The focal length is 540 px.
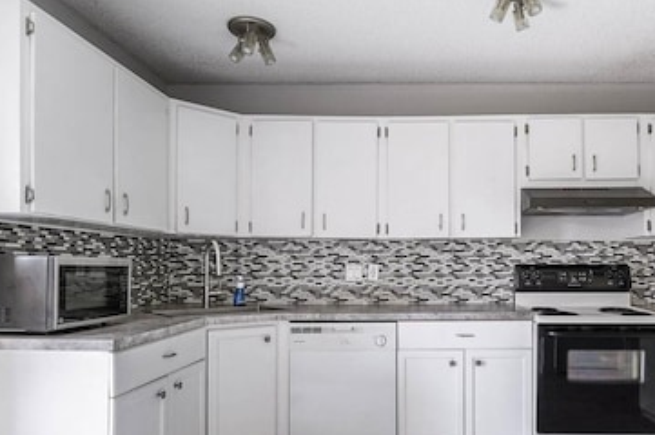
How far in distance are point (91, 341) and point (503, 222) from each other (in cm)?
237

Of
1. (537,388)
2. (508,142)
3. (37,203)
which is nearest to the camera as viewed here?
(37,203)

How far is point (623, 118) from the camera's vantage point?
3235 millimetres

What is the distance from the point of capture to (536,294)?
336 cm

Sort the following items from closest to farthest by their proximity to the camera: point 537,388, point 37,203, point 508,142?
1. point 37,203
2. point 537,388
3. point 508,142

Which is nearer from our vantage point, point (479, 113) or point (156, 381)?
point (156, 381)

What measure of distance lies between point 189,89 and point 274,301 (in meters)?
1.62

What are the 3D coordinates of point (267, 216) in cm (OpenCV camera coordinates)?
(-35, 1, 357)

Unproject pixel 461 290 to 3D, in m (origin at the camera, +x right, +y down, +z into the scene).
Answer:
(0.93, 0.51, 3.57)

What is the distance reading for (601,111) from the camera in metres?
3.54

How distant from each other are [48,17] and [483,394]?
8.86 ft

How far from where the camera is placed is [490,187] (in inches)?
132

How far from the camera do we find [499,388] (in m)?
2.96

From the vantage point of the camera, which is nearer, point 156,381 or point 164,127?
point 156,381

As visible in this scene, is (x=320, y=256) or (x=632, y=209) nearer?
(x=632, y=209)

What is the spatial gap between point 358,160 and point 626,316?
1.90m

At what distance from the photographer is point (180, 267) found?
385 centimetres

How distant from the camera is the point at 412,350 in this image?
10.0 feet

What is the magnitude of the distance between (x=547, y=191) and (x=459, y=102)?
0.92 m

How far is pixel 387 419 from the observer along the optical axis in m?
3.02

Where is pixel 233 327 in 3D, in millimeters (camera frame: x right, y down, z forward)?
(-498, 616, 3062)

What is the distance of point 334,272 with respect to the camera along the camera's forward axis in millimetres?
3740

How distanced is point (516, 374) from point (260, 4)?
2400mm
